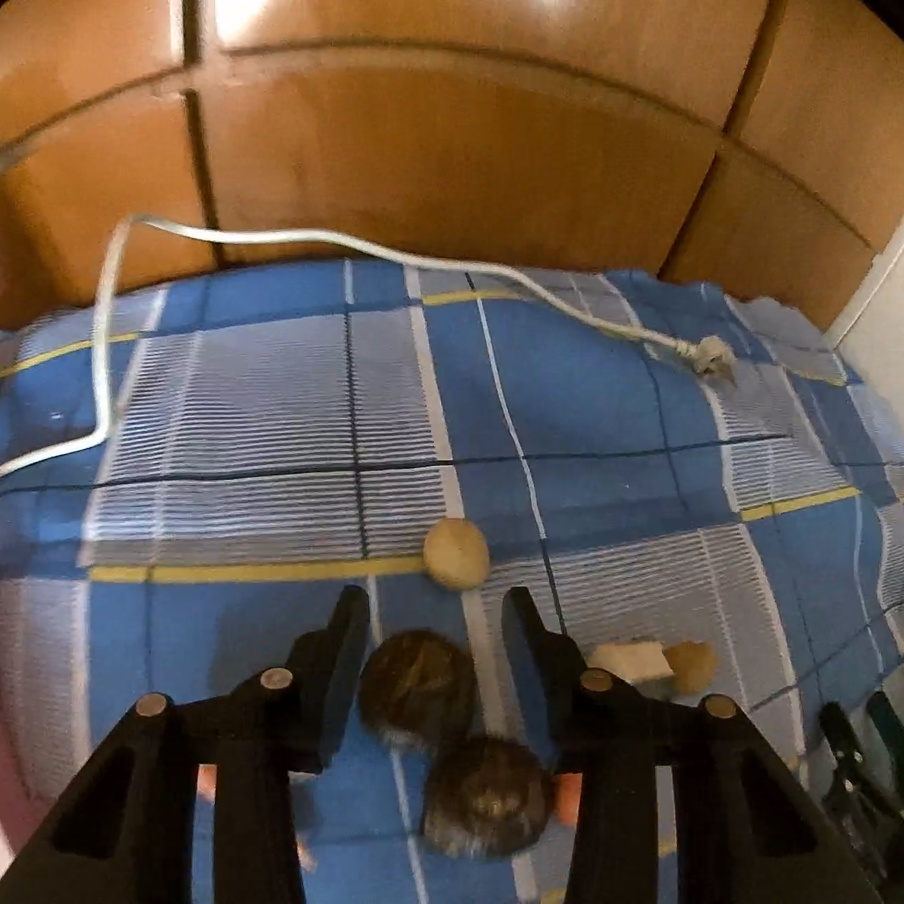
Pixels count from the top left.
Operator: Find the distance between the dark fuzzy fruit near x=416, y=689 and the camera. In centimeters, please. No need to be exact. Spell it out.
Robot: Thirteen centimetres.
Operator: How wide do my fingers need to spread to hold the tan round fruit near x=456, y=555? In centimeters, please. No need to be exact. Spell it out.
Robot: Three centimetres.
Operator: If I drew a straight line from the tan round fruit near x=456, y=555 to the dark fuzzy fruit near x=416, y=689, how long would it be? In centimeters, please. No need to be exact. Spell it out.
Robot: Five centimetres.
